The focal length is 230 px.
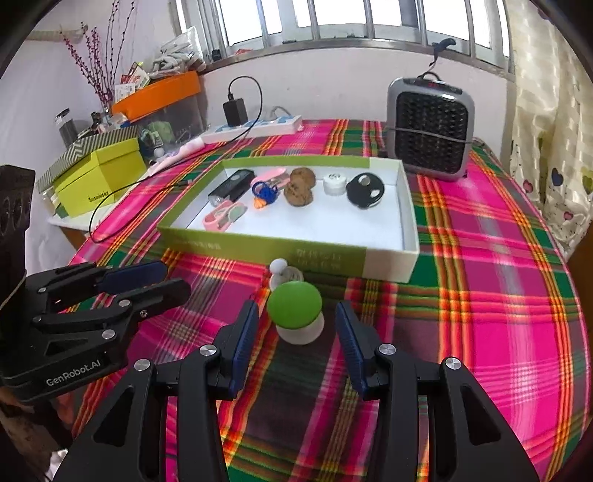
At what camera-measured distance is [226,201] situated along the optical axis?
24.4 centimetres

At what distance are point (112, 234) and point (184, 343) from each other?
261 mm

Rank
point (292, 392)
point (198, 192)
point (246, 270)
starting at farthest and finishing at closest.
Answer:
point (198, 192)
point (246, 270)
point (292, 392)

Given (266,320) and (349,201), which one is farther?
(349,201)

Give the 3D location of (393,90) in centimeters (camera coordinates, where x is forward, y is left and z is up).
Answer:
(20.8, -11.9, 19.0)

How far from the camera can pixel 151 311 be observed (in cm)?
10.9

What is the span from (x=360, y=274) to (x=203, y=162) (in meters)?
0.379

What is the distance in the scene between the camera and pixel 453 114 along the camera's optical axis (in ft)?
0.595

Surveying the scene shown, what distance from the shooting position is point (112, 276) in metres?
0.122

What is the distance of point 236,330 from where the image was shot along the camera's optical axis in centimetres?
9.2

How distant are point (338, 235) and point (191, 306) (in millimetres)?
144

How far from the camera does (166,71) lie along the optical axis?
370mm

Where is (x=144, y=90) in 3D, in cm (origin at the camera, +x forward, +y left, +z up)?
(37.4, 37.7, 39.6)

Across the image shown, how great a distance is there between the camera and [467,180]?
251 millimetres

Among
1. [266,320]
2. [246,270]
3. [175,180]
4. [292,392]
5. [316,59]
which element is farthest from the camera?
[316,59]

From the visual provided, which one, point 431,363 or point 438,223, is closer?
point 431,363

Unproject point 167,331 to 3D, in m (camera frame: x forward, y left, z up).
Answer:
(0.159, 0.105, -0.068)

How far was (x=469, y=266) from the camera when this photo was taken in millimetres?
158

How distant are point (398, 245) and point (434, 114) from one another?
0.169 metres

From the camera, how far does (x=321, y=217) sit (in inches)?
8.95

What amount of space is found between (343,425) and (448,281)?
5.26 inches

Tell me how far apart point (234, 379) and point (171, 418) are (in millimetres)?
103

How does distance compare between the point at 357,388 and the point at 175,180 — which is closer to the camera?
the point at 357,388
